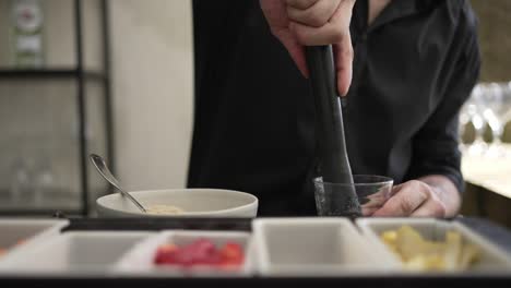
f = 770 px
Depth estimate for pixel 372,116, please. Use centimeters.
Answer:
Close to 127.0 centimeters.
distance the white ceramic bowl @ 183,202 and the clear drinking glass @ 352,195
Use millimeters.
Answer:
About 198 millimeters, straight-line.
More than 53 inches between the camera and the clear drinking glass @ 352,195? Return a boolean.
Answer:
false
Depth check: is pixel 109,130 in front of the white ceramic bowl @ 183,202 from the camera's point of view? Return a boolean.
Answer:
false
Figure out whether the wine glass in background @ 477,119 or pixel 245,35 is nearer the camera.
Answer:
Pixel 245,35 is closer.
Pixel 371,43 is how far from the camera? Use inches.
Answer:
Looks like 50.3 inches.
